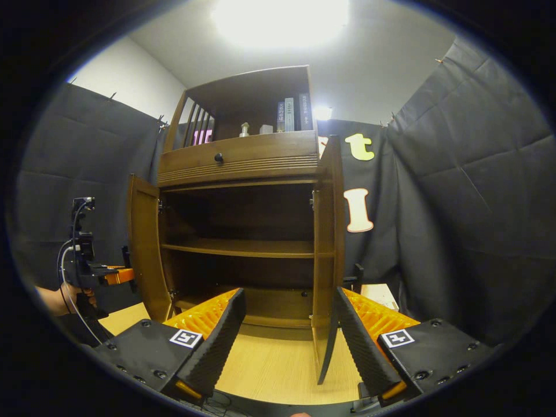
Which is nearest the camera out of the brown shoe cabinet near x=244, y=162 and point x=231, y=134? Tell me briefly.
The closer one is the brown shoe cabinet near x=244, y=162.

What distance is point x=211, y=314 from the camera at? Tell me briefly.
The depth is 10.6 centimeters.

Please report the distance between the lens and the dark knob near x=219, y=157. Tell me briefly.
Around 50.9 centimeters.

Which one is deeper in the image, point x=169, y=283 or point x=383, y=142? Tell me briefly.
The more distant is point x=383, y=142.

distance camera point x=185, y=328
Tell me briefly.
It's about 8.4 centimeters away.

